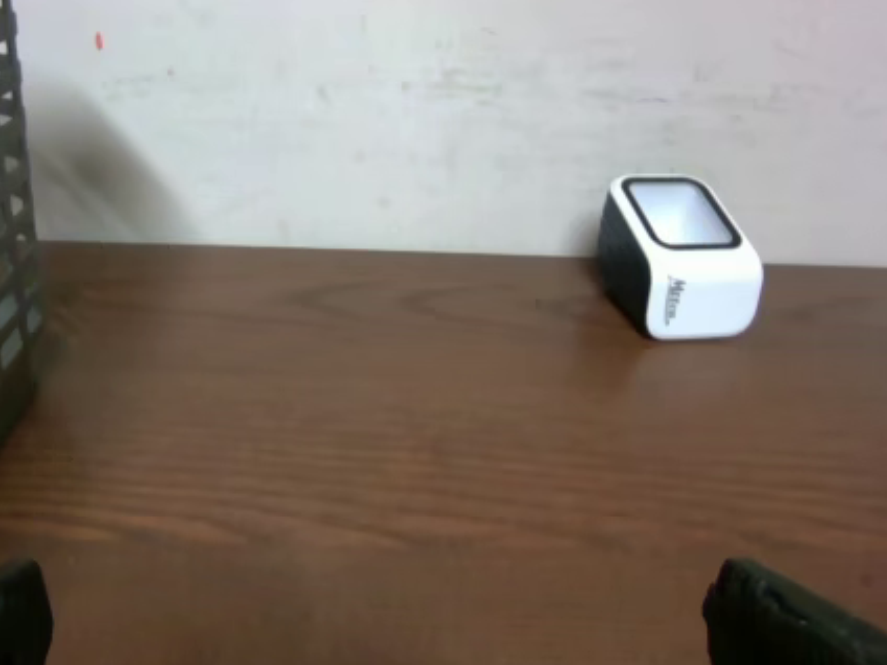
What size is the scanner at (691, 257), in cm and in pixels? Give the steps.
Real span ≈ 11.9 cm
Opposite edges: (595, 257), (758, 257)
Span in pixels = 758 - 595 = 163 px
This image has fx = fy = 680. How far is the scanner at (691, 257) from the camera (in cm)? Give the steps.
Depth = focal length · real span / span in pixels = 680 · 11.9 / 163 = 49.6 cm
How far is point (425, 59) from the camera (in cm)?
52.5
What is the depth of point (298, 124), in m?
0.550
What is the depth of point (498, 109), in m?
0.546
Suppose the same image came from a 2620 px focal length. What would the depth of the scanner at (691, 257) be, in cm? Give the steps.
Depth = focal length · real span / span in pixels = 2620 · 11.9 / 163 = 191.3 cm
